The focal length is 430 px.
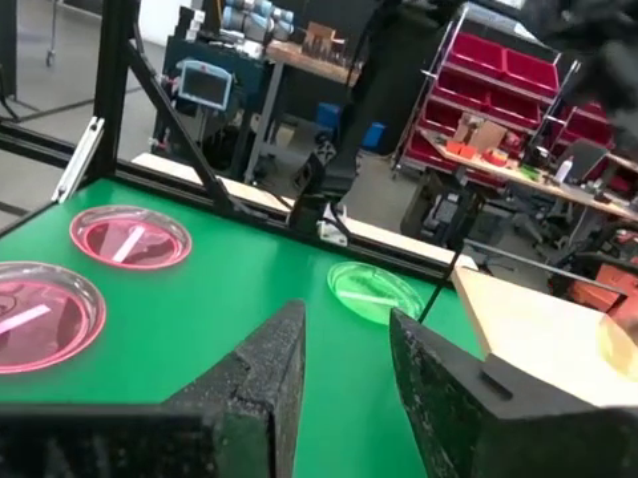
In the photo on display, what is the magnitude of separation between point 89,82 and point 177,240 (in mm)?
4273

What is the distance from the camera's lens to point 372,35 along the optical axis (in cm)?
57.5

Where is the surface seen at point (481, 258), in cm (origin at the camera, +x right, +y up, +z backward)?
(111.8, -13.4, -301.5)

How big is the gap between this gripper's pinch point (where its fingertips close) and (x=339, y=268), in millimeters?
582

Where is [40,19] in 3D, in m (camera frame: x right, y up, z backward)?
(-2.780, 2.194, -4.148)

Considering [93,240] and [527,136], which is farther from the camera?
[527,136]

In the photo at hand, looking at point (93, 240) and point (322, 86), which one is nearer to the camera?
point (93, 240)

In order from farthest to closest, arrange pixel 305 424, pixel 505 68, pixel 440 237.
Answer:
1. pixel 505 68
2. pixel 440 237
3. pixel 305 424

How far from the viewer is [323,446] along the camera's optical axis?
398mm

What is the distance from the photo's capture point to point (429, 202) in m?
2.96

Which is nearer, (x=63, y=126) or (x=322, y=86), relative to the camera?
(x=63, y=126)

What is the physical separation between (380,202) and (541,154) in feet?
4.03

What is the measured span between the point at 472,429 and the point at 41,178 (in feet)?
8.92

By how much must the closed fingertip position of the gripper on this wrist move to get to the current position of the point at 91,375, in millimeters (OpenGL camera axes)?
(-212, -104, -268)

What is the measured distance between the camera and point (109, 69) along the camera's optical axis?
0.63m

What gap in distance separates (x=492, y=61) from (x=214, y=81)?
8.732 feet

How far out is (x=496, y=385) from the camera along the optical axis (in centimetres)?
6.4

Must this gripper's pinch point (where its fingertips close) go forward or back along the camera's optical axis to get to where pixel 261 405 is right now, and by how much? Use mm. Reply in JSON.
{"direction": "back", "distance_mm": 51}

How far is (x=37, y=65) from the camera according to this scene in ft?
13.17

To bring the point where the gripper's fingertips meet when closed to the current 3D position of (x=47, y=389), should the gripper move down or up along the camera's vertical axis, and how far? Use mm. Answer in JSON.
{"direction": "down", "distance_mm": 108}

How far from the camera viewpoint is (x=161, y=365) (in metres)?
0.41

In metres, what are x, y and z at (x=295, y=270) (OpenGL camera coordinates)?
(-0.036, -0.048, -0.656)

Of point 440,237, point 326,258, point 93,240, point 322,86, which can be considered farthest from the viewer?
point 322,86

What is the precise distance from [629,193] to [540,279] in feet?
3.73

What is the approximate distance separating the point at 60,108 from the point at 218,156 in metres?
1.43

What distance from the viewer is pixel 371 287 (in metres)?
0.68

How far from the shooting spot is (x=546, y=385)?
0.215 feet
